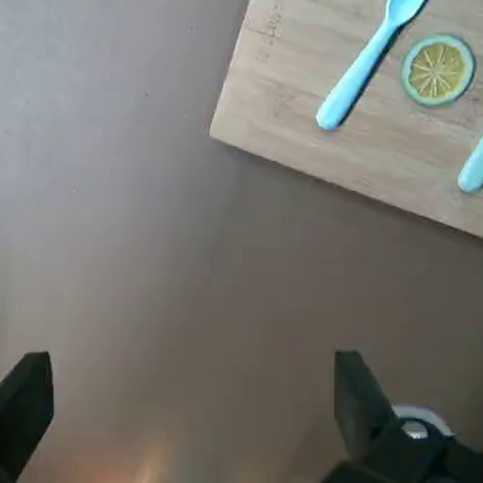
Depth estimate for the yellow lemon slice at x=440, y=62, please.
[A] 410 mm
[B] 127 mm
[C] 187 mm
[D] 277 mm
[A]

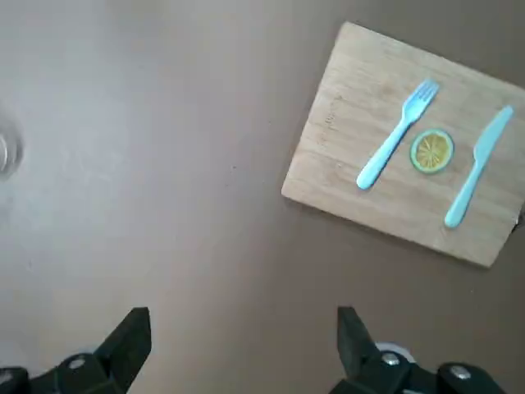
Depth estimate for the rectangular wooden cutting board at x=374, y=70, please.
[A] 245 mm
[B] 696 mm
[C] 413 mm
[C]

